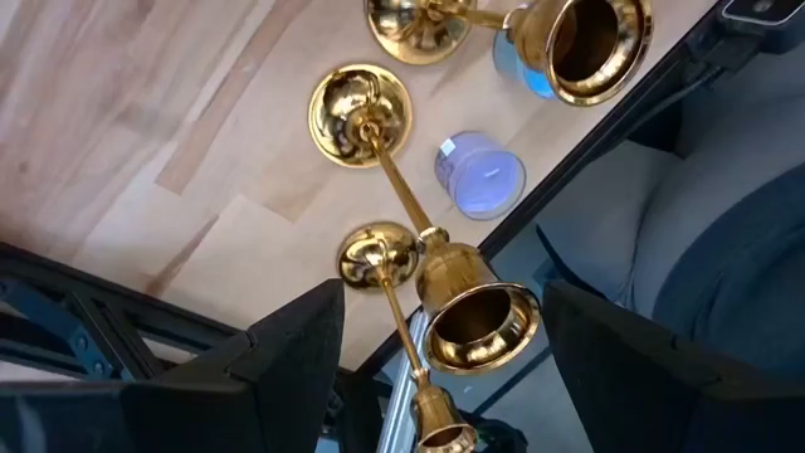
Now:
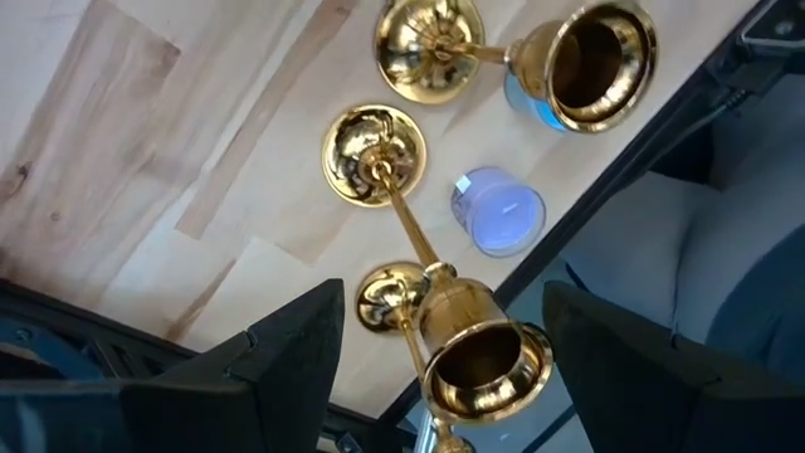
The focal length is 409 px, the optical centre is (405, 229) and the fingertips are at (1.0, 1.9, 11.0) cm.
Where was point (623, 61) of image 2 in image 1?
[618, 38]
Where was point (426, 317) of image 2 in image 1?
[423, 279]
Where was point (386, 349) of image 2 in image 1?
[366, 305]
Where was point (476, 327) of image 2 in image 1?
[473, 290]
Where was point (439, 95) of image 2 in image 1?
[428, 55]
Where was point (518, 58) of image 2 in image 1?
[518, 27]
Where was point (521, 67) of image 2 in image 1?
[520, 36]
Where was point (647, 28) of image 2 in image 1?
[645, 8]
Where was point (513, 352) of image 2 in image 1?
[504, 311]
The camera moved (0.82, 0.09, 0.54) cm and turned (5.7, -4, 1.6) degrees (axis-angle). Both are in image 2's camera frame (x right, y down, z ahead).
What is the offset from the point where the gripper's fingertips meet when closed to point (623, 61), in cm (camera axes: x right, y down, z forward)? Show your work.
Match in image 1: (618, 38)
Lens distortion: small
With the camera's turn undone = (618, 38) rotated by (-5.7, 4, -1.6) degrees = (641, 73)
Disparity in x = 641 - 623 = 18 px
Pixels from centre = 641 - 405 = 236 px
Depth = (focal length · move right - pixels from centre · move ahead) / disparity = (409 · 0.82 - 236 · 0.54) / 18 = (335.38 - 127.44) / 18 = 207.94 / 18 = 11.6 cm
Right of the camera = (x - centre x) · depth / focal length = (623 - 405) · 11.6 / 409 = 6.2 cm
Down from the camera = (y - centre y) · depth / focal length = (61 - 229) · 11.6 / 409 = -4.8 cm
From the fingertips = (right, down, depth) - fingertips = (6.2, -4.8, 11.6) - (1.0, 1.9, 11.0) = (5.2, -6.7, 0.6) cm
Between the fingers? no
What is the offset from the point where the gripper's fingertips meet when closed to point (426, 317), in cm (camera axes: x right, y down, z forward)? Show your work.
Match in image 1: (423, 279)
Lens distortion: small
With the camera's turn undone = (423, 279) rotated by (-5.7, 4, -1.6) degrees = (454, 320)
Disparity in x = 454 - 426 = 28 px
Pixels from centre = 454 - 405 = 49 px
Depth = (focal length · move right - pixels from centre · move ahead) / disparity = (409 · 0.82 - 49 · 0.54) / 28 = (335.38 - 26.46) / 28 = 308.92 / 28 = 11.0 cm
Right of the camera = (x - centre x) · depth / focal length = (426 - 405) · 11.0 / 409 = 0.6 cm
Down from the camera = (y - centre y) · depth / focal length = (317 - 229) · 11.0 / 409 = 2.4 cm
From the fingertips = (right, down, depth) - fingertips = (0.6, 2.4, 11.0) - (1.0, 1.9, 11.0) = (-0.4, 0.5, 0.0) cm
Between the fingers? yes
